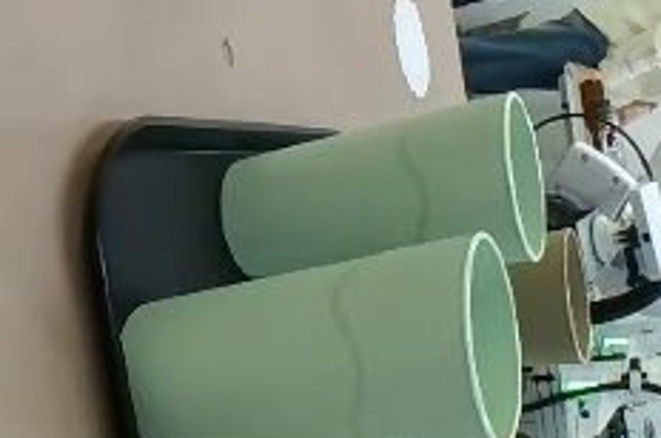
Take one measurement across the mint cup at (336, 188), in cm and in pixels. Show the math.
True size ≈ 15.9 cm
Opposite edges: (220, 196), (538, 176)
Size in pixels = √((538 - 220)² + (196 - 176)²) = 319 px
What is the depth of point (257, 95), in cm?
60.9
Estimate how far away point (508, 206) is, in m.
0.455
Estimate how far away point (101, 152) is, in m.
0.424
